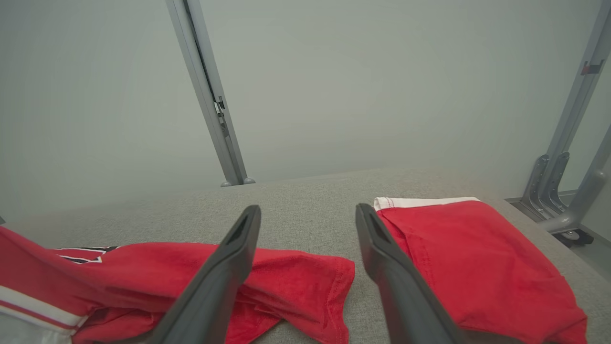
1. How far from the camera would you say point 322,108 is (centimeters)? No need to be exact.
Somewhere near 66 cm.
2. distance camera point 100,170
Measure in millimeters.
Around 759 mm.
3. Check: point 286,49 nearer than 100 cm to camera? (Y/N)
Y
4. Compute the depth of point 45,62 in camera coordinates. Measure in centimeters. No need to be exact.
Close to 59 cm.
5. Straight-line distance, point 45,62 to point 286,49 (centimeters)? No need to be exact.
My estimate is 64 cm.
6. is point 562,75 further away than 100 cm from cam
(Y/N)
N
